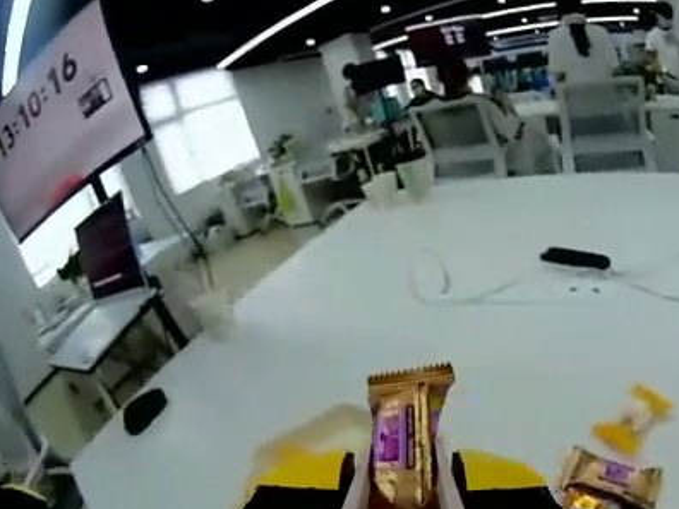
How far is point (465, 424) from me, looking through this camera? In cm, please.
Roughly 30.9 centimeters.

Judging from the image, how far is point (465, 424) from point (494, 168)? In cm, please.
That's roughly 182.2 centimeters.

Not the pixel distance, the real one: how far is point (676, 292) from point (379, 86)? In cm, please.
Somewhere around 385.3 centimeters.

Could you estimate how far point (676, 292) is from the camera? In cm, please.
Around 31.8 centimeters.

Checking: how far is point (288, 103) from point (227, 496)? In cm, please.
Straight line: 618.9 centimeters.

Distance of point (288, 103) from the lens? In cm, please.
577.9 centimeters from the camera.

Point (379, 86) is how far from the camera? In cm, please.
Looks like 367.4 centimeters.

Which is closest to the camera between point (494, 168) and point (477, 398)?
Point (477, 398).

